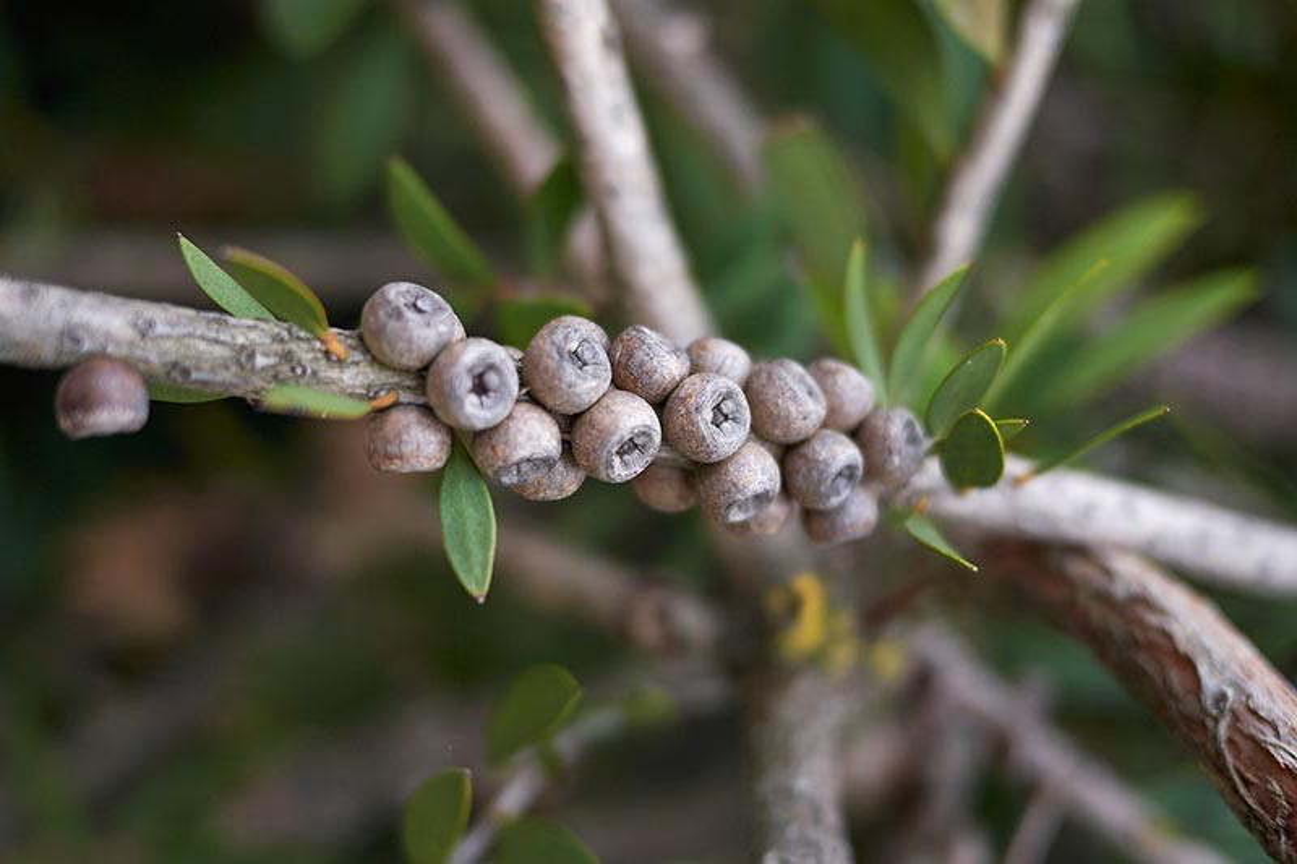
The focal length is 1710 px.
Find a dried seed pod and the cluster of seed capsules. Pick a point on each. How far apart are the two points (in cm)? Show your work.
Dried seed pod: at (407, 325), depth ≈ 10.3 cm
Cluster of seed capsules: at (642, 419), depth ≈ 10.5 cm
Offset across the image ≈ 1.5 cm
Depth offset = 10.5 − 10.3 = 0.2 cm
Straight-line distance = √(offset across the image² + depth offset²) = √(1.5² + 0.2²) = 1.5 cm
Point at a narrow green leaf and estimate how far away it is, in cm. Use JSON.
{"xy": [1150, 334], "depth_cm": 15.8}
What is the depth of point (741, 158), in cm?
19.5
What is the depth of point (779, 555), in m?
0.15
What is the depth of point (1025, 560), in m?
0.14
